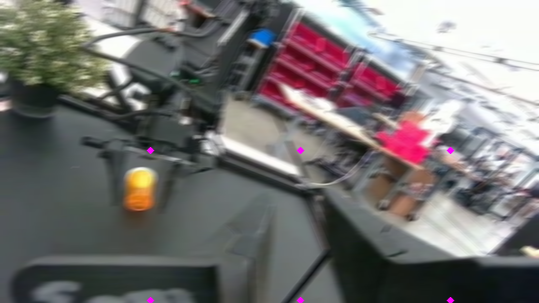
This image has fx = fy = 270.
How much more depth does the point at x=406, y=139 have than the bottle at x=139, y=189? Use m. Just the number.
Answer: 2.44
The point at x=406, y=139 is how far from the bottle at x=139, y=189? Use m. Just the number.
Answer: 2.95
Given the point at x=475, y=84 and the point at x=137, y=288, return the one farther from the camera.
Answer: point at x=475, y=84
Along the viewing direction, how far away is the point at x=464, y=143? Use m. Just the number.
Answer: 5.02
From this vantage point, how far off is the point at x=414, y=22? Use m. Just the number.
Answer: 4.61
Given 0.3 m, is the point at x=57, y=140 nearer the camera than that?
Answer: Nope.
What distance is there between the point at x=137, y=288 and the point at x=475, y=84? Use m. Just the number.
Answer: 6.24
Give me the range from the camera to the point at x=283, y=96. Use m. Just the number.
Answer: 4.48
